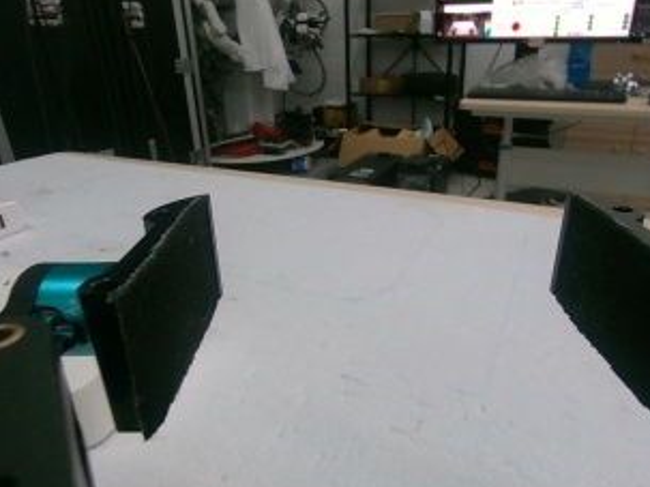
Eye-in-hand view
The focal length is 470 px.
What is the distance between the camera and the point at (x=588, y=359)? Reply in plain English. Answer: The distance from the camera to the point at (x=588, y=359) is 22.5 cm.
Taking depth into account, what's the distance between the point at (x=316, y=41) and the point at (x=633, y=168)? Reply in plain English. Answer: The distance separating the point at (x=316, y=41) and the point at (x=633, y=168) is roughly 238.0 cm.
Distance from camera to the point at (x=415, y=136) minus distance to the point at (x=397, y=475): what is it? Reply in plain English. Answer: With the point at (x=397, y=475) set to zero depth, the point at (x=415, y=136) sits at 234.5 cm.
